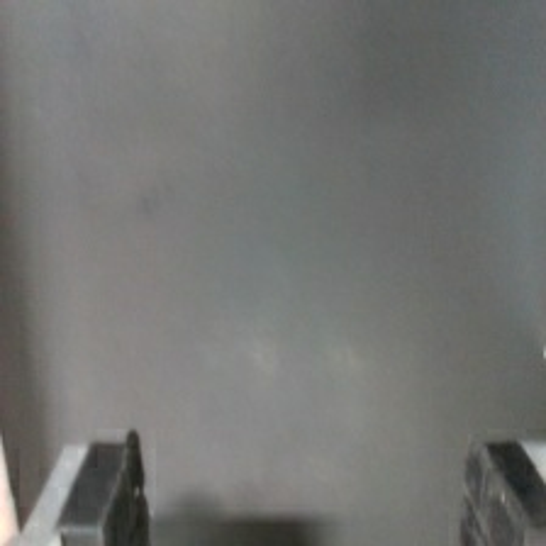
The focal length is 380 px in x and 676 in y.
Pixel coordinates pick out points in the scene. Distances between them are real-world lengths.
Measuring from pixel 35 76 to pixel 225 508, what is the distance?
10.5 centimetres

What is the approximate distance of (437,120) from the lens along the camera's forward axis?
11.9 cm

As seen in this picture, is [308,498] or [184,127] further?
[308,498]

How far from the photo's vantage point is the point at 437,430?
0.477 ft

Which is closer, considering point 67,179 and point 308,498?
point 67,179

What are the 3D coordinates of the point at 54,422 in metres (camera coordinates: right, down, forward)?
(-0.079, 0.031, 0.138)

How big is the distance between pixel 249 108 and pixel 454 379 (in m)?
0.091

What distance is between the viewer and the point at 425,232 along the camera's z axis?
127 mm

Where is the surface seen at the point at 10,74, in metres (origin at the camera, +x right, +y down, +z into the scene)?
(-0.077, -0.032, 0.112)

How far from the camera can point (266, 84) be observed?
0.377 ft

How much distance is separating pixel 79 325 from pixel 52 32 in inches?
2.08

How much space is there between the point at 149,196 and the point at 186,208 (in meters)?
0.011

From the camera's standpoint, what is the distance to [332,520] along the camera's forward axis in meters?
0.153

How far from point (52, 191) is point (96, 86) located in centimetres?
2.4

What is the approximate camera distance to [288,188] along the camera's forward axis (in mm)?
122

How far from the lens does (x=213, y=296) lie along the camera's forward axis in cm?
13.0

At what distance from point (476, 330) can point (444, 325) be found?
12 millimetres

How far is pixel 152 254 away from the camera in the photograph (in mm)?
126

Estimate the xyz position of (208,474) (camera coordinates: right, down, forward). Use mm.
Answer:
(-26, 44, 146)

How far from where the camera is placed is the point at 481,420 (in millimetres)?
145

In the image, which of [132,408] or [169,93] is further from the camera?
[132,408]
